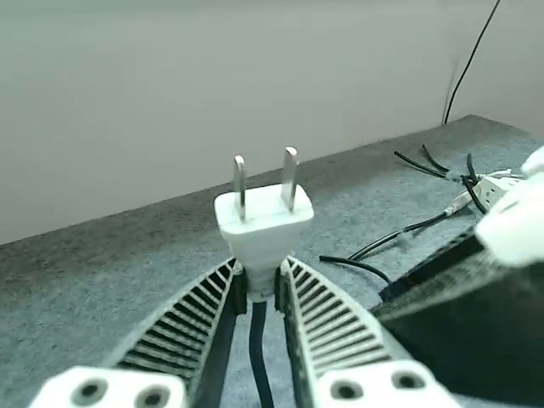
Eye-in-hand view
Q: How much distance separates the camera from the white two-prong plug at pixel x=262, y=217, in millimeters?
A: 101 millimeters
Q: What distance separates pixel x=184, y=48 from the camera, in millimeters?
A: 393 millimeters
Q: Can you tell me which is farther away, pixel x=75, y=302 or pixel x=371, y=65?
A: pixel x=371, y=65
